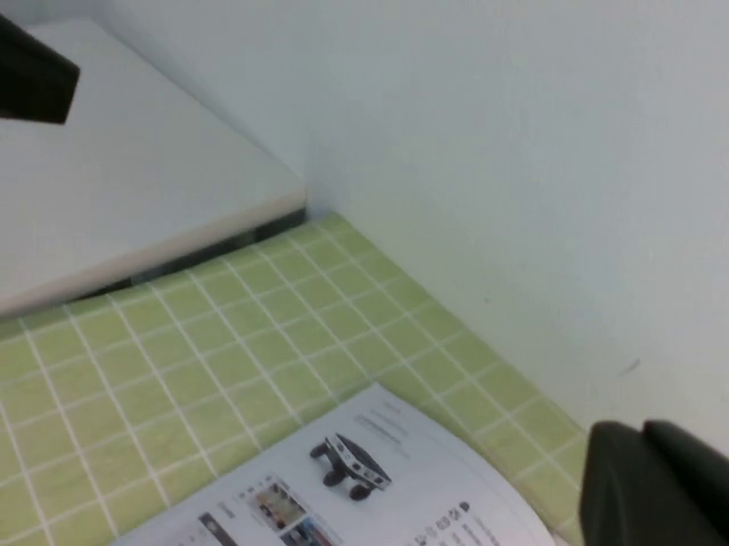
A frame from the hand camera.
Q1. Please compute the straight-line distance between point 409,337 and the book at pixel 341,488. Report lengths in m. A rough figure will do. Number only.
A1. 0.17

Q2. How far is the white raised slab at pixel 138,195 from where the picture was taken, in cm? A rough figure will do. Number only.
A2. 76

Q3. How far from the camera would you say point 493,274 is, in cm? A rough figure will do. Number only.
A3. 60

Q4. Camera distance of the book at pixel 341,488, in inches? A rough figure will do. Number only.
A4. 20

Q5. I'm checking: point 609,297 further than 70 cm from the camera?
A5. No

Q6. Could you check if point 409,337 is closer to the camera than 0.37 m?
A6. No

